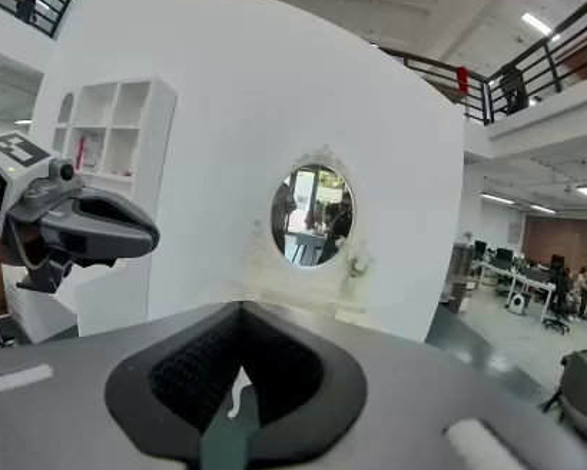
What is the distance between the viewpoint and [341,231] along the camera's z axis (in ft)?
4.227

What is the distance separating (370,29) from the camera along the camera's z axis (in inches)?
125.62

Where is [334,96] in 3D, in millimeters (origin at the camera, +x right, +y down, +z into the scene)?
(277, -798, 1132)

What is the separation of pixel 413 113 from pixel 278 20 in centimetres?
109.7

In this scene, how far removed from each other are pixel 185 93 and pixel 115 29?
1342 mm

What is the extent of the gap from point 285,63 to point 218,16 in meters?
0.737

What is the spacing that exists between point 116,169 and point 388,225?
173.1cm

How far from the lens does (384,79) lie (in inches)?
43.25

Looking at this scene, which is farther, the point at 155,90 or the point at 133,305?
the point at 133,305

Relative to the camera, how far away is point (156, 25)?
1024mm

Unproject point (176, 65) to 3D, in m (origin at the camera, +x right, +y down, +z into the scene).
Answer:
(-0.817, -1.224, 1.105)

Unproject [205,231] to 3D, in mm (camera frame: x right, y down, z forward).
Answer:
(-554, -8, 1311)

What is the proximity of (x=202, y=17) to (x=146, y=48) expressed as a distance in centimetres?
55.0

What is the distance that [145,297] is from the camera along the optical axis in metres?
1.406

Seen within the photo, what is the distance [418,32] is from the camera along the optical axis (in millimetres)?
3192

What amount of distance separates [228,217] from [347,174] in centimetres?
75.1

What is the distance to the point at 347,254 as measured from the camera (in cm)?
129.4

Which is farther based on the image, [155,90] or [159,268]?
[159,268]

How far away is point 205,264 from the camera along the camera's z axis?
1.349 m

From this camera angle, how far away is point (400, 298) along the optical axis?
1.339 meters
